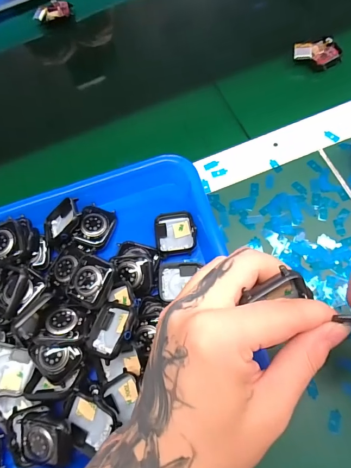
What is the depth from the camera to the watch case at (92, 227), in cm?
32.4
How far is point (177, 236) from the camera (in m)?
0.311
